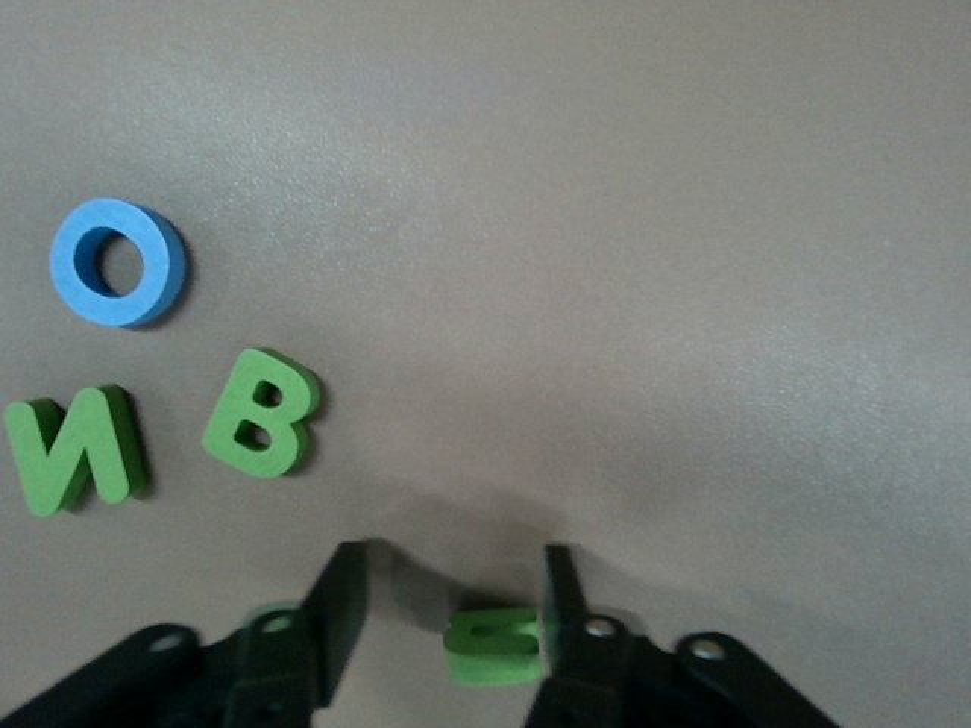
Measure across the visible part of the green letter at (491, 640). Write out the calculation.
Real size ≈ 1.9 cm
Edge pixels: (489, 608), (495, 685)
Size in the image = √((495 - 489)² + (685 - 608)²) = 77 px
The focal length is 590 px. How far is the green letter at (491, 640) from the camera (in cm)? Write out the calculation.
Depth = focal length × real size / size in the image = 590 × 1.9 / 77 = 14.6 cm
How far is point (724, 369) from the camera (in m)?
0.152
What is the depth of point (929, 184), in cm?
14.6
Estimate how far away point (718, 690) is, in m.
0.096
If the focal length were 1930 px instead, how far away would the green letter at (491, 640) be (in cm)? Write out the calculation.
Depth = focal length × real size / size in the image = 1930 × 1.9 / 77 = 47.6 cm
